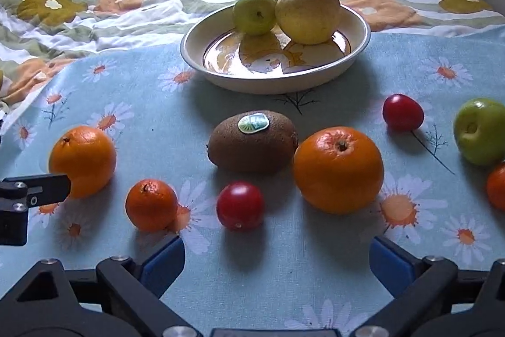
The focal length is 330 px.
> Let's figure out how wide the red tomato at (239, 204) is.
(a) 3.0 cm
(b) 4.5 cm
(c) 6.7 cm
a
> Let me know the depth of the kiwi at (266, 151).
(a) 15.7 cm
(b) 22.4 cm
b
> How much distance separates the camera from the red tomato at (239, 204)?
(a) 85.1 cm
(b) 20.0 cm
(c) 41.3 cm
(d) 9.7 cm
b
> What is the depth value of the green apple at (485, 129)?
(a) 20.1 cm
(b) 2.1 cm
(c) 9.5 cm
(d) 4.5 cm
a
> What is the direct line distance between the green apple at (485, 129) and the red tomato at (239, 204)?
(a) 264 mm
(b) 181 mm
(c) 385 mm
b
